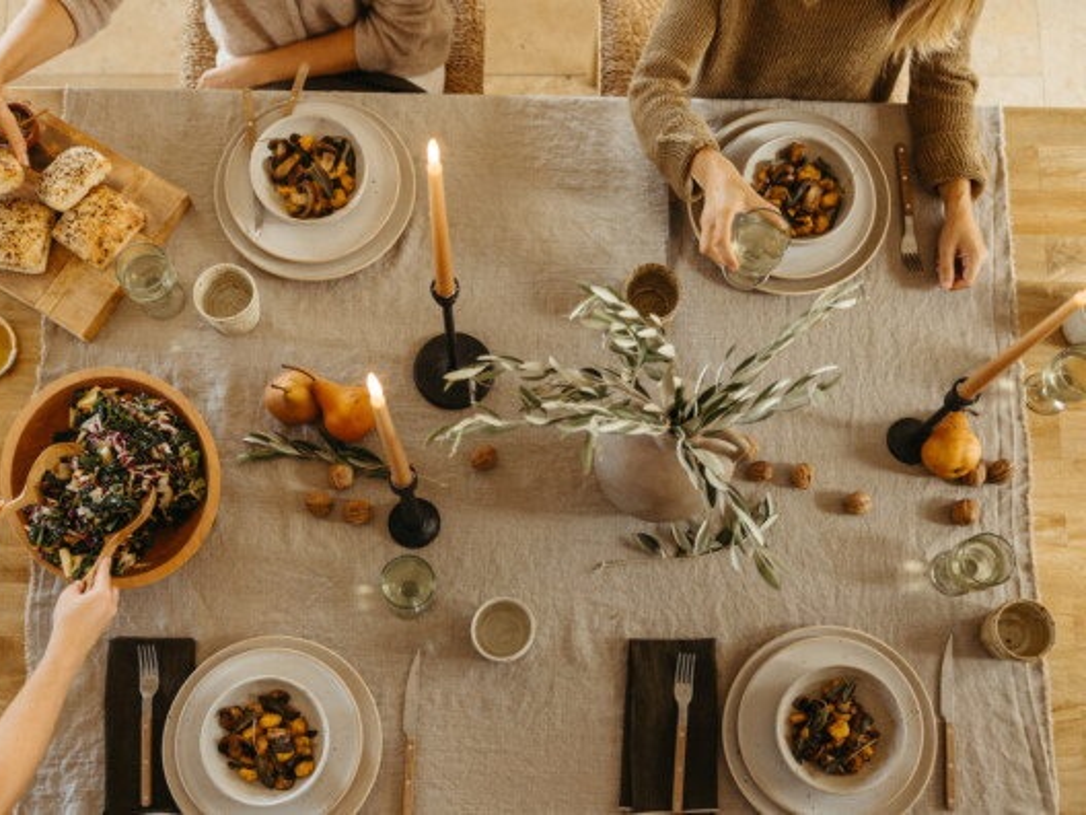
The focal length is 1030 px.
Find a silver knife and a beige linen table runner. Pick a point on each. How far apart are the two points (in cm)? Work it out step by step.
Silver knife: pixel (949, 715), depth ≈ 131.8 cm
Beige linen table runner: pixel (541, 494), depth ≈ 139.3 cm
Gap across the image ≈ 58.4 cm
Depth gap = 139.3 − 131.8 = 7.5 cm
Total distance = √(gap across the image² + depth gap²) = √(58.4² + 7.5²) = 58.9 cm
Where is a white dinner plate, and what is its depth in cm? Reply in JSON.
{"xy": [334, 264], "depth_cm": 144.1}
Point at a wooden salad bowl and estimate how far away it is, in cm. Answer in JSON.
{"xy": [56, 420], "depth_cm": 131.3}
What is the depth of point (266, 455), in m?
1.371
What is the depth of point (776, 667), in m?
1.330
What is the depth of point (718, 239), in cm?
137.5
